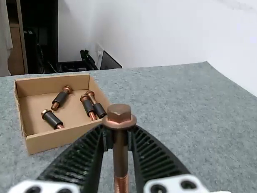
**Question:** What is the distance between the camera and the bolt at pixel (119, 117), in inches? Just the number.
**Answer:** 4.6

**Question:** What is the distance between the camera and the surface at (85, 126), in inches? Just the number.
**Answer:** 12.6

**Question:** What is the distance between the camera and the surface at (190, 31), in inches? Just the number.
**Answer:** 29.7

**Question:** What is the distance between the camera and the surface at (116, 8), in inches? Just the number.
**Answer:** 46.2

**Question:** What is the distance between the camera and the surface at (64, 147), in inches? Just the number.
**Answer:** 12.6

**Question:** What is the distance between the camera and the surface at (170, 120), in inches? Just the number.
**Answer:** 16.8

